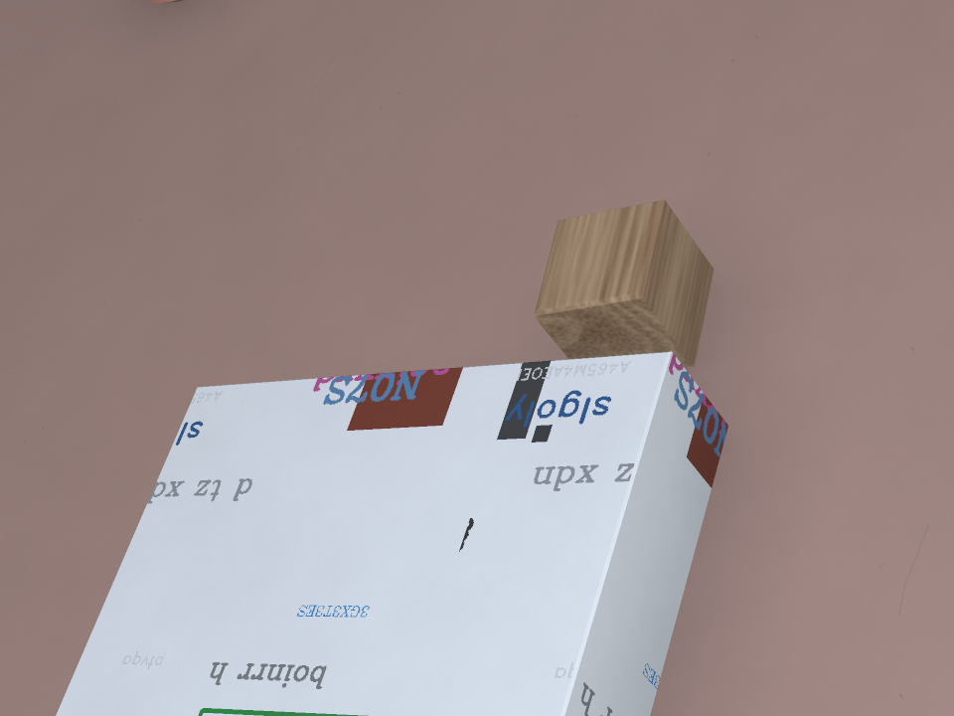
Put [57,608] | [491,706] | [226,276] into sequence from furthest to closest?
[226,276], [57,608], [491,706]

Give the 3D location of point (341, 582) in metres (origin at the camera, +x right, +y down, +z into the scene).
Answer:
(-0.039, 0.064, 0.583)

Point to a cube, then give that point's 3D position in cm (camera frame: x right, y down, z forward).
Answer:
(625,284), at (4.4, -2.1, 59.8)

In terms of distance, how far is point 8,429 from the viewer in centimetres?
78.6

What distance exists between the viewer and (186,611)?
0.61 m

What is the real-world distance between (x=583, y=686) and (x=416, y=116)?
305mm

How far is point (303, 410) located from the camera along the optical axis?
0.64m

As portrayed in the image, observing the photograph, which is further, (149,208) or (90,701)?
(149,208)

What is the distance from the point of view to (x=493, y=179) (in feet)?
2.37

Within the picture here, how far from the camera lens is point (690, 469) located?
575 millimetres

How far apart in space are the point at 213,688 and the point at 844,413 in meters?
0.20

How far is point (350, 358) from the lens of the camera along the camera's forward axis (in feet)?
2.31

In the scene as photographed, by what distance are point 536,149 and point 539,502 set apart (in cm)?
19.4

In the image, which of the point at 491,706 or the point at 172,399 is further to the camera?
the point at 172,399

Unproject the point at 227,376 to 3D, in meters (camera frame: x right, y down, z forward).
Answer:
(-0.090, 0.007, 0.734)

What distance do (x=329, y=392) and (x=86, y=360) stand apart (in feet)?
0.60

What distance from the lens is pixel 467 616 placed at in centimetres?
55.1

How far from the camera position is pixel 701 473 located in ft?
1.90
